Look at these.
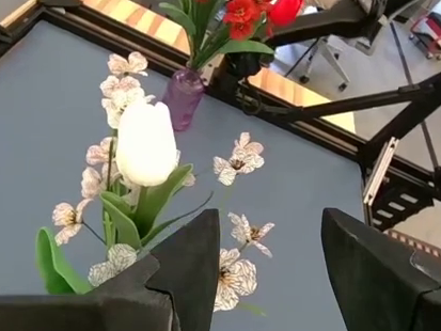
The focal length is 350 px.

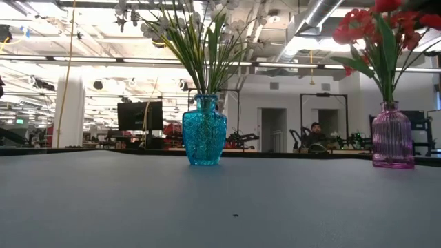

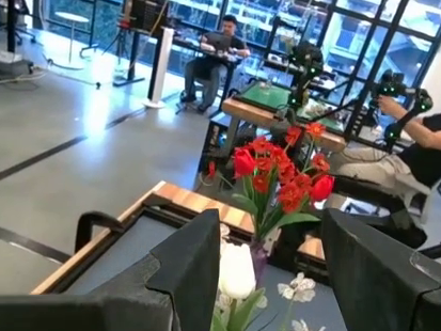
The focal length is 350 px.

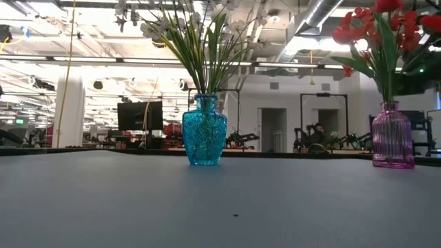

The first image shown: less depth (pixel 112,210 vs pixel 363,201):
Pixel 112,210.
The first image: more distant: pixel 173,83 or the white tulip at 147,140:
Pixel 173,83.
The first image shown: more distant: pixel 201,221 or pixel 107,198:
Pixel 107,198.
